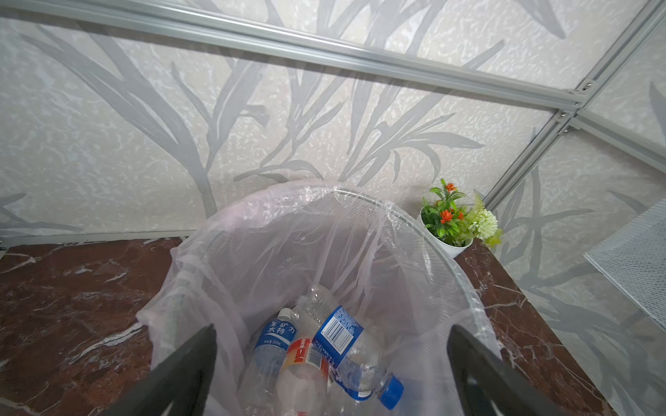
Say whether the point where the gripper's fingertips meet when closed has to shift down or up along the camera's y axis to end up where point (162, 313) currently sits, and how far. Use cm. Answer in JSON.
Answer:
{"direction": "down", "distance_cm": 1.9}

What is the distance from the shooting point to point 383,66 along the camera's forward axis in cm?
38.2

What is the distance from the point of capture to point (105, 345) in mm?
365

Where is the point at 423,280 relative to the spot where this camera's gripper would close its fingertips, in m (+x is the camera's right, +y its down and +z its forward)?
(0.108, 0.030, 0.178)

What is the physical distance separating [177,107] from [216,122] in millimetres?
58

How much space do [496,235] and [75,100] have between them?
82.9 centimetres

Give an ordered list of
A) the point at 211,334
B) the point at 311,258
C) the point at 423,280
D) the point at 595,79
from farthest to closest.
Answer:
the point at 595,79
the point at 311,258
the point at 423,280
the point at 211,334

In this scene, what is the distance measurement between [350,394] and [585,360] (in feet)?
2.13

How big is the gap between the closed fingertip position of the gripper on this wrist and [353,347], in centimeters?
19.5

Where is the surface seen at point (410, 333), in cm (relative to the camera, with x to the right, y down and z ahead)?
(9.9, 14.7, 29.1)

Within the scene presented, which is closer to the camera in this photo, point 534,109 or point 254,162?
point 254,162

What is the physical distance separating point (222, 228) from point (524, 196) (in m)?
0.79

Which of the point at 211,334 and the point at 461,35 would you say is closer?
the point at 211,334

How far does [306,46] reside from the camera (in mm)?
345

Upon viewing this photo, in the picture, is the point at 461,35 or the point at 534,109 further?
the point at 534,109

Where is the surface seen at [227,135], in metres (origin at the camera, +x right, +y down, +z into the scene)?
(-0.191, -0.124, 0.429)

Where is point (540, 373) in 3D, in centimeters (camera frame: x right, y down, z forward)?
(43.0, 32.0, 47.9)

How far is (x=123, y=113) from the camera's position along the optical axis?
1.206ft

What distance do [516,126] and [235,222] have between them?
2.243 feet

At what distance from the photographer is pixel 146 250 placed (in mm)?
480

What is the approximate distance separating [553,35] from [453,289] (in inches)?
20.65

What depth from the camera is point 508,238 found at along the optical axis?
2.321ft

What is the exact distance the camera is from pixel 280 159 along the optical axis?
19.27 inches

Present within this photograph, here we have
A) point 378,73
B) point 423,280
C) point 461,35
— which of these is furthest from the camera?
point 461,35

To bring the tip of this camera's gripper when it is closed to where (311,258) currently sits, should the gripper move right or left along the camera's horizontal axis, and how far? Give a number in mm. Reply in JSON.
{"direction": "left", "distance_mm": 29}

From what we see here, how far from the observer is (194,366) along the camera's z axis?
80mm

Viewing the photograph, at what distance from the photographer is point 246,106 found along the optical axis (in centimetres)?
40.4
